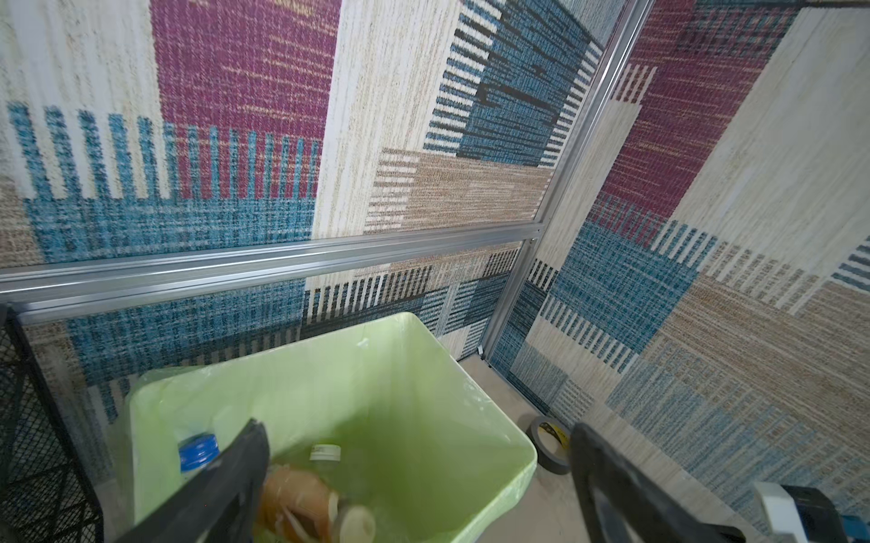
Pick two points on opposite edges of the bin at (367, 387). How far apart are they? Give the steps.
Actual span ≈ 31.8 cm
Opposite edges: (129, 427), (516, 427)
Apparent span = 516 − 129 = 387 px
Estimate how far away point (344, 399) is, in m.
0.41
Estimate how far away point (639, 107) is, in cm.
57.4
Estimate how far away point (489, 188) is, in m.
0.56
